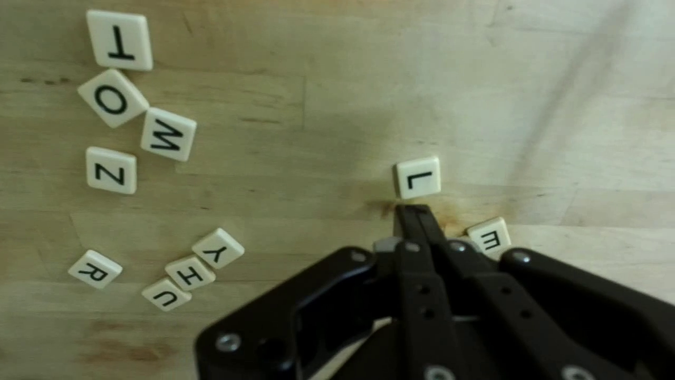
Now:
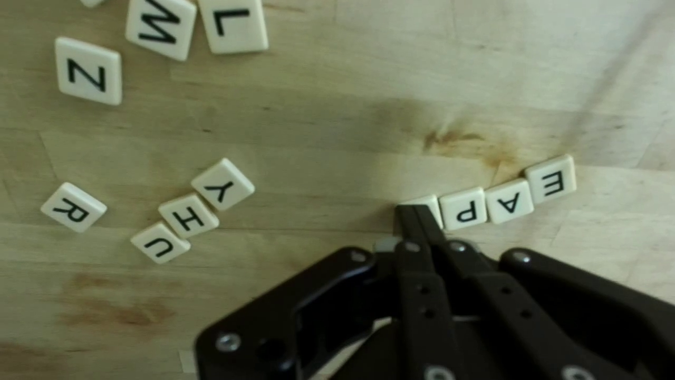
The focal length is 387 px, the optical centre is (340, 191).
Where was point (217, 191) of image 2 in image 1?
[213, 254]
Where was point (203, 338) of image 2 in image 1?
on the gripper
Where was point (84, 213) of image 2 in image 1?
[104, 274]
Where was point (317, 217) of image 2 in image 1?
[297, 270]
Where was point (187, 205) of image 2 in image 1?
[189, 265]
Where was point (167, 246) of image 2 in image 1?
[172, 297]
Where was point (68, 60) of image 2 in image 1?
[96, 164]
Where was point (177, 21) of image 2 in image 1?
[181, 135]
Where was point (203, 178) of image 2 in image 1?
[202, 244]
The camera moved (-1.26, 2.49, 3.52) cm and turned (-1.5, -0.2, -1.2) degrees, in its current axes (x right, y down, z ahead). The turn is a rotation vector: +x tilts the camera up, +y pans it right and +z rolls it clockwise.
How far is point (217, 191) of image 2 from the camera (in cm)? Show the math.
Match in image 1: (213, 254)
Lens distortion: small
Corrected for the turn = (213, 254) rotated by (1.5, 0.2, 1.2) degrees = (214, 241)
Disparity in y = 241 - 191 = 50 px
Pixels from centre = 241 - 191 = 50 px
Depth = (focal length · move down - pixels from centre · move ahead) / disparity = (387 · 2.49 - 50 · 3.52) / 50 = (963.63 - 176) / 50 = 787.63 / 50 = 15.8 cm
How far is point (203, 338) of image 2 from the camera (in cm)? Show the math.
Match in image 1: it moves with the camera, so can't triangulate
Estimated depth ≈ 8.6 cm
